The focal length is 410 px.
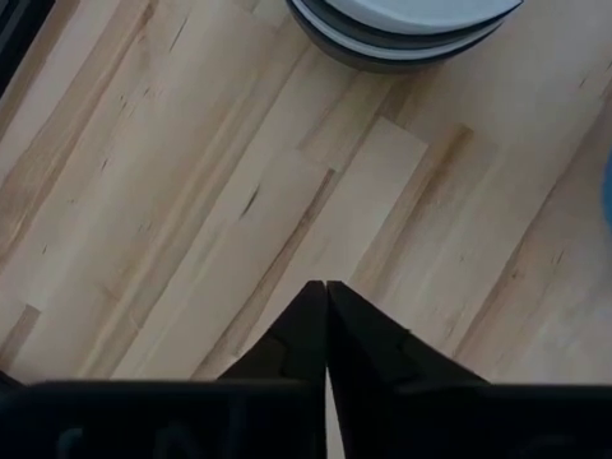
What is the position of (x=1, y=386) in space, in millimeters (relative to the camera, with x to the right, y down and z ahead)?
(-219, 113, 286)

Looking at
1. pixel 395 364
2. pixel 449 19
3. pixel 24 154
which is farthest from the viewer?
pixel 24 154

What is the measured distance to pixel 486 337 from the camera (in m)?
0.306

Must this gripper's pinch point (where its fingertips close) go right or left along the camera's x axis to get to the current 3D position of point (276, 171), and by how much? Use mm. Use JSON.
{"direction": "left", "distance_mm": 29}

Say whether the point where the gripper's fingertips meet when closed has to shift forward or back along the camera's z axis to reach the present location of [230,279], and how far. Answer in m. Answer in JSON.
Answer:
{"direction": "forward", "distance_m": 0.192}

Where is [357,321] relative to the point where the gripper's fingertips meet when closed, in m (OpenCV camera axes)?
(0.003, -0.002, -0.030)

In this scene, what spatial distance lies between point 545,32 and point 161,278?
1.095ft

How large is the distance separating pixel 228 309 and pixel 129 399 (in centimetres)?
27.7

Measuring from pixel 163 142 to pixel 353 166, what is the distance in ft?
0.461

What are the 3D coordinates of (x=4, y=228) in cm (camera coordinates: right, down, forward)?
(-22.6, 0.0, 29.9)

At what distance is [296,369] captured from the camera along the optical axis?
61 millimetres

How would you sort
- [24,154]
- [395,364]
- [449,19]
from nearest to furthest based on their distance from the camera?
[395,364] → [449,19] → [24,154]

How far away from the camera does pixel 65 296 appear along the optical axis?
30.0 centimetres

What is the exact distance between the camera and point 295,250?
0.302 m

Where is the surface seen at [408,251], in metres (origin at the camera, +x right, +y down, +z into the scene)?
(0.075, 0.016, 0.304)

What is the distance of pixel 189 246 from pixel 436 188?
0.186 meters

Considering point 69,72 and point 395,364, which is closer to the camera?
point 395,364

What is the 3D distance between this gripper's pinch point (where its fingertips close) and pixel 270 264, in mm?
195

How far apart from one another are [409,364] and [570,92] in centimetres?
32.3

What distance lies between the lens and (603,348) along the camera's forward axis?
307mm

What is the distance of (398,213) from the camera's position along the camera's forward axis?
11.96 inches

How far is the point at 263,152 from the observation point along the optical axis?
11.87 inches

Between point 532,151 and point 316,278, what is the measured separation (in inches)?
7.21

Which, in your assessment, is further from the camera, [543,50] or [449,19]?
[543,50]

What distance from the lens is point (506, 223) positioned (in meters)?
0.305

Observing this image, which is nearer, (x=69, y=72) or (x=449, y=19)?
(x=449, y=19)

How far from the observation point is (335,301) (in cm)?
9.1
